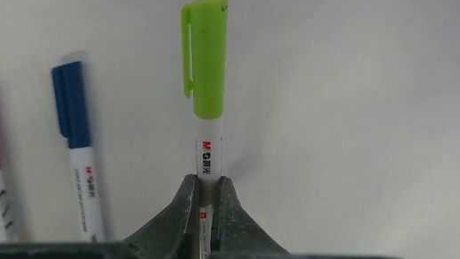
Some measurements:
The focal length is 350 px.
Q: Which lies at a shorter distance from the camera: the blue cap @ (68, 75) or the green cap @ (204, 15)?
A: green cap
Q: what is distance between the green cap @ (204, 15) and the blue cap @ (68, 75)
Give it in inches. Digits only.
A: 3.4
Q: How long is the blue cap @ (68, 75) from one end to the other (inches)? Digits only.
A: 1.5
